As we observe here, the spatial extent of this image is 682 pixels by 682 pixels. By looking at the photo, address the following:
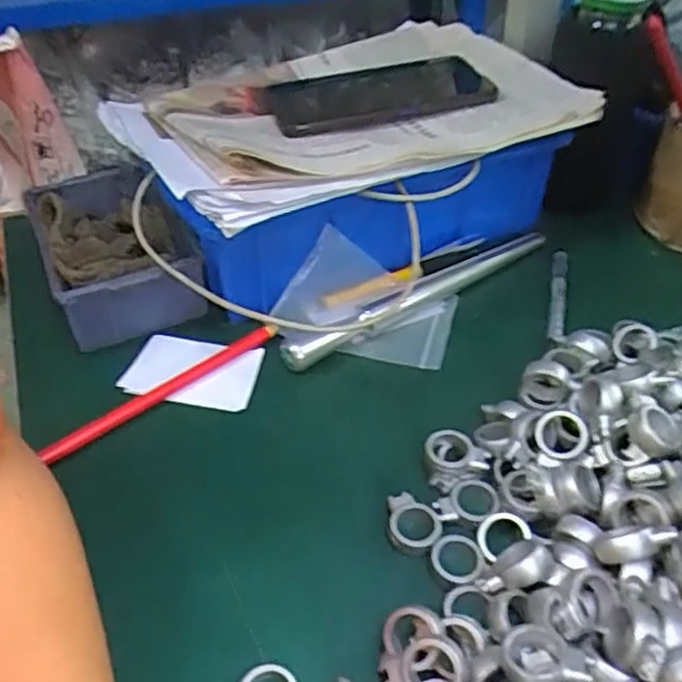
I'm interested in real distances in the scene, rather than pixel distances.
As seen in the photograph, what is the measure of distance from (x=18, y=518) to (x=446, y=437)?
0.709 ft

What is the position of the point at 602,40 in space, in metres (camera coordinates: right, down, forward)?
(0.184, -0.212, 0.477)

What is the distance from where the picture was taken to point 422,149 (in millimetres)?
442

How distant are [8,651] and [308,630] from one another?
0.14m

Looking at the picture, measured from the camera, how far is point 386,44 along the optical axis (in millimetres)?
572

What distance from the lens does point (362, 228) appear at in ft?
1.51

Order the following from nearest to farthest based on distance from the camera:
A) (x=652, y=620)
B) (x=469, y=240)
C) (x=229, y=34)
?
(x=652, y=620)
(x=469, y=240)
(x=229, y=34)

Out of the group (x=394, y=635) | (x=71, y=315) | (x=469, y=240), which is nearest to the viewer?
(x=394, y=635)

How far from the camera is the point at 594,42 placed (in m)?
0.48

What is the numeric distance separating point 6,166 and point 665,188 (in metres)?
1.98

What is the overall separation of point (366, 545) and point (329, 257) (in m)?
0.20

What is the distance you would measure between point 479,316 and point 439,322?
0.03 m

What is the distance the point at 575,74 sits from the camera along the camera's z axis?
499 millimetres

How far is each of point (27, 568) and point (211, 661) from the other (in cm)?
10.4

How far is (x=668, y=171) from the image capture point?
1.644 feet

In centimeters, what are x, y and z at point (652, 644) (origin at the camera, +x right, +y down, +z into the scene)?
(11.5, 11.2, 24.9)

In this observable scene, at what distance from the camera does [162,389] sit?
41.8 cm

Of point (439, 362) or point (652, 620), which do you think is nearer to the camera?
point (652, 620)

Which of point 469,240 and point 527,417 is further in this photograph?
point 469,240

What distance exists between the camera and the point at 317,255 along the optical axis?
458 mm

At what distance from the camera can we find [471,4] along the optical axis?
1707 millimetres

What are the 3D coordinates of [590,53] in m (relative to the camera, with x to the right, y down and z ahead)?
(0.179, -0.206, 0.485)

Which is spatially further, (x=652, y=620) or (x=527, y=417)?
(x=527, y=417)
